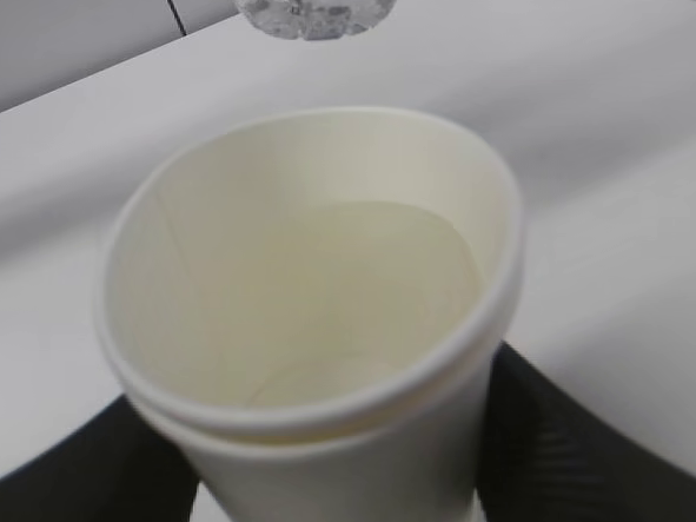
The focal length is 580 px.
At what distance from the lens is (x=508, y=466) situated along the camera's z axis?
0.311 ft

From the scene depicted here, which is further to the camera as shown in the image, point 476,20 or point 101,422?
point 476,20

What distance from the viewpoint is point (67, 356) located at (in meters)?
0.295

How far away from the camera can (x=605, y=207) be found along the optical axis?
10.71 inches

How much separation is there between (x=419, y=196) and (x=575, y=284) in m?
0.151

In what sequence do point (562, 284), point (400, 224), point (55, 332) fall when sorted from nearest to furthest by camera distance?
point (400, 224), point (562, 284), point (55, 332)

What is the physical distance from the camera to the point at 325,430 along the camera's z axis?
2.78 inches

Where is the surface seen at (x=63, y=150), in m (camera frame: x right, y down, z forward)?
(-0.242, -0.094, 0.490)

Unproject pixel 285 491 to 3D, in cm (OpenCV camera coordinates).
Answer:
(-0.9, 3.2, 8.1)

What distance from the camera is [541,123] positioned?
33.4cm

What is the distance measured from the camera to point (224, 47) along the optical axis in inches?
22.43

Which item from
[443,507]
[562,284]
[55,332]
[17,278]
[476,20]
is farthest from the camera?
[476,20]

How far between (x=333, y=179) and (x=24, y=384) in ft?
0.788

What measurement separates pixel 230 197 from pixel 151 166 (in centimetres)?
33.1

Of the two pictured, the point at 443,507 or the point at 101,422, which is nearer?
the point at 101,422

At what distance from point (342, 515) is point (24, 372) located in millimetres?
264

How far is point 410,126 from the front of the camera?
111 mm

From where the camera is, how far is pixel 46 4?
566mm

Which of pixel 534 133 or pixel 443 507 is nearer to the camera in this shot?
pixel 443 507

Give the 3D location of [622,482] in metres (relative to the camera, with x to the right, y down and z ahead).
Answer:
(0.032, 0.026, 0.070)

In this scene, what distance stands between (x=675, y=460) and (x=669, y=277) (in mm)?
79

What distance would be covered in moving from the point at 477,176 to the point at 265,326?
66 millimetres

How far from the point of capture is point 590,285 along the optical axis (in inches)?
9.53
